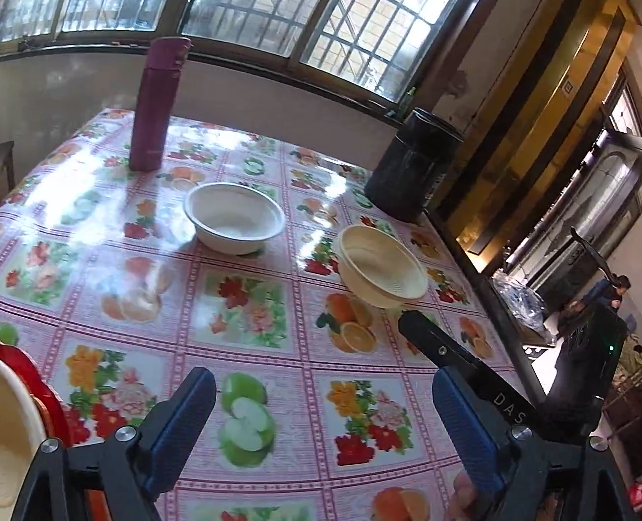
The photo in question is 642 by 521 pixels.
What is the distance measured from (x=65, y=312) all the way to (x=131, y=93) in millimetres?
1274

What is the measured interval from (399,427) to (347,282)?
0.195m

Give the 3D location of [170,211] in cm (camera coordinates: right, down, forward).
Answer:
(-20.8, -7.1, 38.3)

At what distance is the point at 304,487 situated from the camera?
19.2cm

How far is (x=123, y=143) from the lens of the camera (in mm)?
467

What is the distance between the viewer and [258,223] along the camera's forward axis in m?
0.409

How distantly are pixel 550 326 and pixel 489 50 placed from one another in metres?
1.530

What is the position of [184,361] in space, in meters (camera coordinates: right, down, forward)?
(-0.121, 0.088, 0.241)

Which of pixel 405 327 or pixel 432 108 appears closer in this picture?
pixel 405 327

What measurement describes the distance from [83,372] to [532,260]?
9.013ft

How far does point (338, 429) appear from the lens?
0.811ft

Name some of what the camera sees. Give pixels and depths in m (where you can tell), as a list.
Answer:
- cream ribbed bowl (381, 266): 0.475 m
- tall purple flask (153, 106): 0.369 m
- white bowl (233, 217): 0.409 m
- black canister (413, 165): 0.610 m
- worktop (250, 308): 0.318 m
- red plate (22, 357)

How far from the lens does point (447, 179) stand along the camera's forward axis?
1.622 meters

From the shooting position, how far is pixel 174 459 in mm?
68

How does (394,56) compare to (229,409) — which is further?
(394,56)

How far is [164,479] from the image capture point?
60mm

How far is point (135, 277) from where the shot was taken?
281 mm

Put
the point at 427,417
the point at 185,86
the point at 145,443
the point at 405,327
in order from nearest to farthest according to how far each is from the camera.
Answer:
the point at 145,443, the point at 405,327, the point at 427,417, the point at 185,86
